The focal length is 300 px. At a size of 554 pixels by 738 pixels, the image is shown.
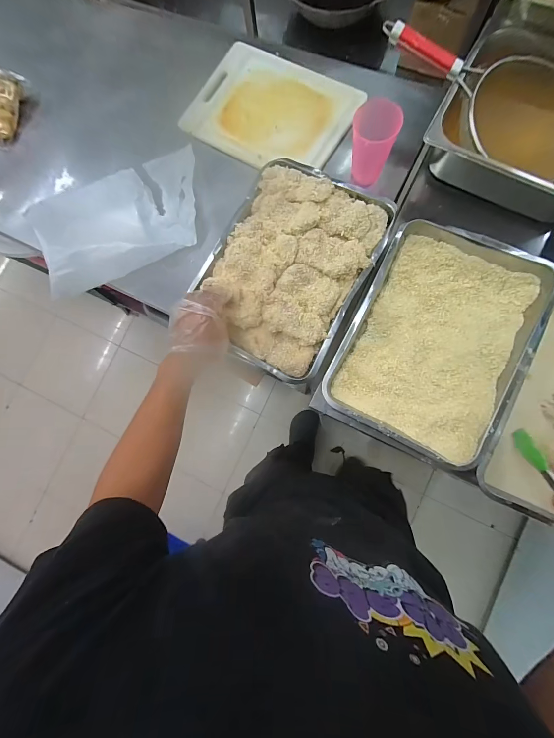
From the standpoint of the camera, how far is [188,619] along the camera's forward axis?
0.292m

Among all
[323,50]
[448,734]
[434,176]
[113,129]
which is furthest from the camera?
[323,50]

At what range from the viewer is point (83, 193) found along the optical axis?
0.623 metres

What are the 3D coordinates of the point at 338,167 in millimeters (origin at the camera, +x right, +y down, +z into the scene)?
(129, -421, 634)

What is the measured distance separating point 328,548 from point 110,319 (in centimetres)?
181.6

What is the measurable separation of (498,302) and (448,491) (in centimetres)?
121.9

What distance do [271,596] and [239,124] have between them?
0.840m

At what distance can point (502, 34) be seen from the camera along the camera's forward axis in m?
0.495

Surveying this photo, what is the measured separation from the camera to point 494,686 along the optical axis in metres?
0.249

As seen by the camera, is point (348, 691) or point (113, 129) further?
point (113, 129)

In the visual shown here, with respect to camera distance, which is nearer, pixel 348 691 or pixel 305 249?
pixel 348 691

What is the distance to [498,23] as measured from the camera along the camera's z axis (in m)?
0.536

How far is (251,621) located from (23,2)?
1.329m

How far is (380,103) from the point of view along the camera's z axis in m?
0.487

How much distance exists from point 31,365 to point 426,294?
74.74 inches

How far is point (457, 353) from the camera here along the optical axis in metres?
0.535

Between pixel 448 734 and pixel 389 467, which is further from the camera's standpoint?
pixel 389 467

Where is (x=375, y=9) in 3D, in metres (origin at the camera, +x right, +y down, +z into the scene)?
(0.422, -1.538, 1.296)

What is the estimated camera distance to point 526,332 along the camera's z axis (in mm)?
516

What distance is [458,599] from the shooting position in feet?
4.510

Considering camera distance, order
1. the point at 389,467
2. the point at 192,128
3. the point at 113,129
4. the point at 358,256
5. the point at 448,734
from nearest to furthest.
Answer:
the point at 448,734 < the point at 358,256 < the point at 192,128 < the point at 113,129 < the point at 389,467

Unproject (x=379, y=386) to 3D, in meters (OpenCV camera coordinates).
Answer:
(0.183, 0.031, 0.542)

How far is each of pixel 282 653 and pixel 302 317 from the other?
44.6cm
